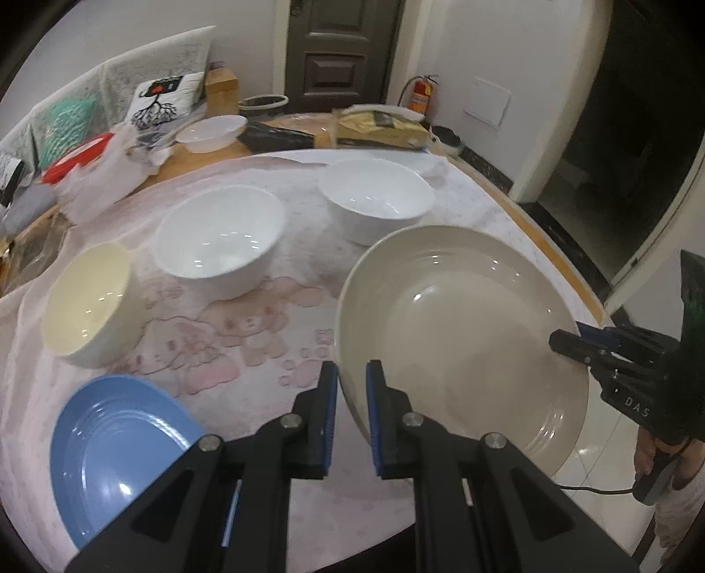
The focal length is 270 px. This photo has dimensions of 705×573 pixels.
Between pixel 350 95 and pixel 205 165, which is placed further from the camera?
pixel 350 95

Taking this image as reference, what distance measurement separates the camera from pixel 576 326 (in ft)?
0.545

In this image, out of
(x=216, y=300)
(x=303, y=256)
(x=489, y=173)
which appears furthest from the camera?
(x=489, y=173)

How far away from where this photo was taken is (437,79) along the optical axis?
1381 millimetres

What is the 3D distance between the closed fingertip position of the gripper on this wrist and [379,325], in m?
0.047

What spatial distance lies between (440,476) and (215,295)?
7.88 inches

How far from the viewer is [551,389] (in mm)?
156

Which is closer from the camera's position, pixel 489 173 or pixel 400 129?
pixel 400 129

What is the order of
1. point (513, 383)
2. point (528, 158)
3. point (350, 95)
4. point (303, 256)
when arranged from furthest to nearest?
1. point (350, 95)
2. point (528, 158)
3. point (303, 256)
4. point (513, 383)

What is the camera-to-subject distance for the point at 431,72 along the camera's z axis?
1.374 m

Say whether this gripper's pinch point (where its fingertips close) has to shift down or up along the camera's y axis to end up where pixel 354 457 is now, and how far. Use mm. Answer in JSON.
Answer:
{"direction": "down", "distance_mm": 74}

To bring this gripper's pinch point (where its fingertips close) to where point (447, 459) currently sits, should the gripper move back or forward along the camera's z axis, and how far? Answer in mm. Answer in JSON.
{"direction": "back", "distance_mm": 71}

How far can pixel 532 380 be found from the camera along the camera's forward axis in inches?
6.57

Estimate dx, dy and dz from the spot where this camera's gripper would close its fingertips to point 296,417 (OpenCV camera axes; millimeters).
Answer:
(-17, 4, -50)

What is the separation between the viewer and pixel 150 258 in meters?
0.236

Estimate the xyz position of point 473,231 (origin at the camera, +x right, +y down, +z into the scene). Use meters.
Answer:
(0.101, -0.055, 0.202)

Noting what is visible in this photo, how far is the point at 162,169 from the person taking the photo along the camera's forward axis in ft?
1.137

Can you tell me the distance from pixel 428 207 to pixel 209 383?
245 millimetres

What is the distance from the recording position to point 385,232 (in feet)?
0.802

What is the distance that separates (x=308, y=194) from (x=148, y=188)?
0.830 feet

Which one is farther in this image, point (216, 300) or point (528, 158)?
point (528, 158)

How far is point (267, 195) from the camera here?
0.734 feet

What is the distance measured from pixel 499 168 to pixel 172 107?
1786 millimetres

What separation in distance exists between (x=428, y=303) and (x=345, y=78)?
82.93 inches

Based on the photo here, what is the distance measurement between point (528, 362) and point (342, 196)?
0.248m

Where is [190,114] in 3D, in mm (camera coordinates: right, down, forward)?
(-702, -800, 815)

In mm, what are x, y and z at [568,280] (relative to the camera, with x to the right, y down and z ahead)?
(320, -25, 302)
